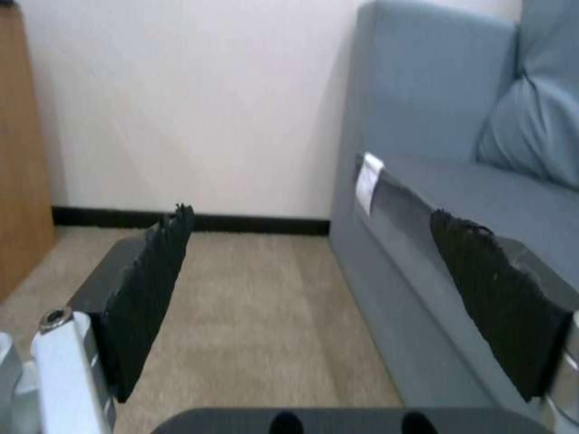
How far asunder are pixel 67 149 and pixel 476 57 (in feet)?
3.803

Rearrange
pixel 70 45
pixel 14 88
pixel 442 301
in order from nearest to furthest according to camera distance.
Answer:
pixel 442 301, pixel 14 88, pixel 70 45

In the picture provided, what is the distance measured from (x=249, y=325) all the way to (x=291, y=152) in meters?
0.458

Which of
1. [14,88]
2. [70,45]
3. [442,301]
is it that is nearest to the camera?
[442,301]

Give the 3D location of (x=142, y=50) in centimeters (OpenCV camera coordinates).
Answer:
(-40.8, -34.5, 80.6)

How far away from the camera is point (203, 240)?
0.933m

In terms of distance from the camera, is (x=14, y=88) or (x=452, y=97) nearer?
(x=14, y=88)

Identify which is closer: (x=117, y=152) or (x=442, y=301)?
(x=442, y=301)

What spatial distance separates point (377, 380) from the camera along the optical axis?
602mm

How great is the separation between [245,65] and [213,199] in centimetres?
32.6

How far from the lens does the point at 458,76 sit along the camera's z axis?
802 mm

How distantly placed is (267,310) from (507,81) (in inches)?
31.88

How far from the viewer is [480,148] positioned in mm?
847

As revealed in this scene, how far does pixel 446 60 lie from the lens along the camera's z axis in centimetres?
79.1

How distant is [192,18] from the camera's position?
0.807 meters

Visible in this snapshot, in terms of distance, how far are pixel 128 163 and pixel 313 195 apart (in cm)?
58.7

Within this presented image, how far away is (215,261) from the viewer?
84.9 centimetres

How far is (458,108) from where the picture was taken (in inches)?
32.23

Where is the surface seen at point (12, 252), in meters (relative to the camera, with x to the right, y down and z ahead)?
(-0.617, 0.060, 0.649)

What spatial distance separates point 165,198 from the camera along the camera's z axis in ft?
3.023

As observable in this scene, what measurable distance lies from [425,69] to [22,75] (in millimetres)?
987

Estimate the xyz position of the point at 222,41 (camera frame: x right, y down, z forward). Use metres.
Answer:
(-0.193, -0.376, 0.835)

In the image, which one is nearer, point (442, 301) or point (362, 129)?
point (442, 301)
